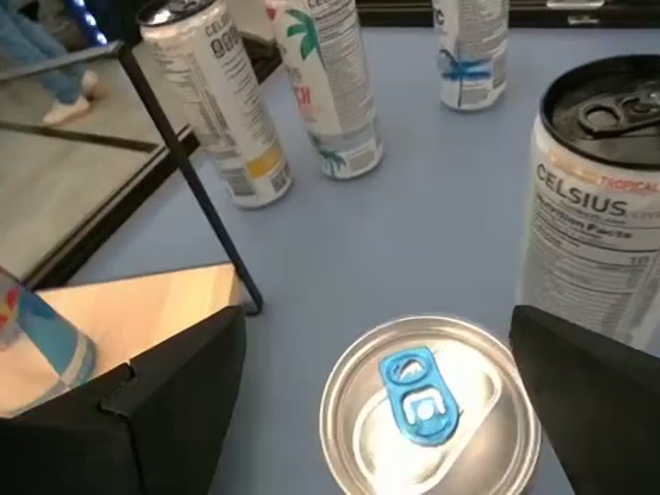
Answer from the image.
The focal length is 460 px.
Prompt: Left or right: which direction should I push the white can at (467, 11) to close its gap with the photo's centre line?
Options: left | right
Response: left

Prompt: Which of the gripper's sides, right or left, faces the canned beverage at (648, 125) from the wrist camera's view?
Options: left | right
Response: right

Prompt: If only the right half of the picture were blacked out, would the white can at (467, 11) be mostly blacked out too?
Options: no | yes
Response: yes

Prompt: With one ping from a sonar on the camera, would it pick up the echo off the white can at (467, 11) before the one off the canned beverage at (648, 125)?
Options: no | yes
Response: no

Prompt: If image x increased to the left instead, would the x of the neighbour can at (188, 28) minus the x of the canned beverage at (648, 125) be positive or negative?
Options: positive | negative
Response: positive

Prompt: Under the convention that brightness falls off with distance from the lens in a depth image, which object shows up more brightly, the white can at (467, 11) or the canned beverage at (648, 125)?
Options: the canned beverage | the white can
Response: the canned beverage

